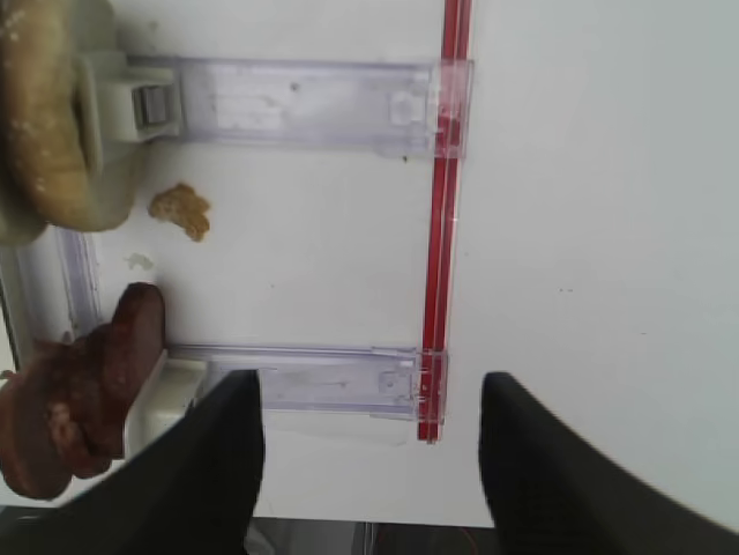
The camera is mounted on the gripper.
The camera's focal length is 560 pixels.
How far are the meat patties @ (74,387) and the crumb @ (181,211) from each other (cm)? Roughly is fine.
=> 8 cm.
